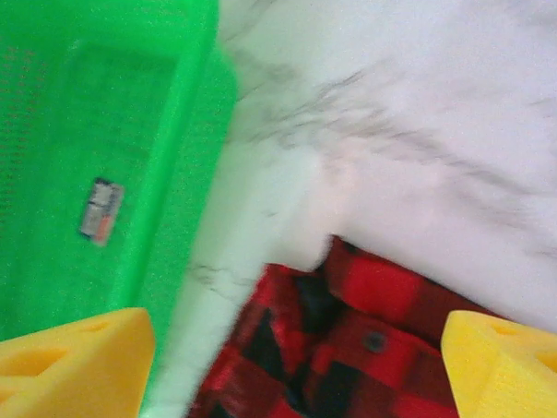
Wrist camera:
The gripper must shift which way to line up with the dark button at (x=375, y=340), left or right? right
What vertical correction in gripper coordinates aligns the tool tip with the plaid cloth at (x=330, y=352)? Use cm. down: 10 cm
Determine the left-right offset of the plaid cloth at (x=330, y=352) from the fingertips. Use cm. right: 2 cm
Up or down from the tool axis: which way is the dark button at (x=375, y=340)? down
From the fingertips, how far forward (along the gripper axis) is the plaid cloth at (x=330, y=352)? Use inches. around 3 in
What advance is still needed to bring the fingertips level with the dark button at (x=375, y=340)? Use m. around 0.08 m
